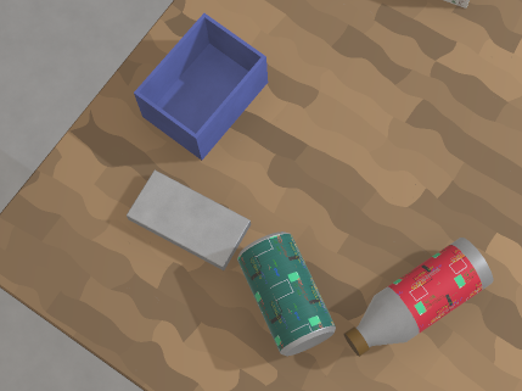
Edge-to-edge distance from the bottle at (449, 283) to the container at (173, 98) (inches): 10.1
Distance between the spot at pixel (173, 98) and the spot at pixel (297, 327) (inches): 12.9
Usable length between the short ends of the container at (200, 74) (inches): 4.6
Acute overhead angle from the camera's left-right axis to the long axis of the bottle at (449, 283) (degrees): 34
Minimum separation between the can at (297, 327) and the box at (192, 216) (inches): 0.6
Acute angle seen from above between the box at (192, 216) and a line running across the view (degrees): 29
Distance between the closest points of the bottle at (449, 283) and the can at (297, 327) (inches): 0.4
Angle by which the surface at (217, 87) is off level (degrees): 0
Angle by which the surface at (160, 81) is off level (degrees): 90
